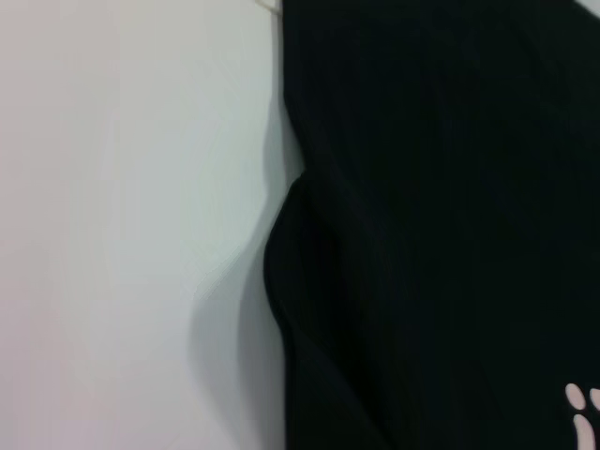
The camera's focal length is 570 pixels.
From this vantage point, how far off is the spot at <200, 89>? (Unit: m) No need to be exact.
Answer: 0.25 meters
Tell me the distance from the camera to the spot at <79, 108>. (Unit: m) No need to be exact.
Answer: 0.21 meters
How much farther from the camera is the spot at <202, 61> than the spot at <124, 299>? (Unit: m) No need to be exact.
Answer: 0.07 meters
Is it the spot at <173, 431> or the spot at <161, 215> that's closer to the camera?
Answer: The spot at <173, 431>
Are the camera and the spot at <326, 34> separated by more than 0.5 meters? Reply YES or NO.
Answer: NO
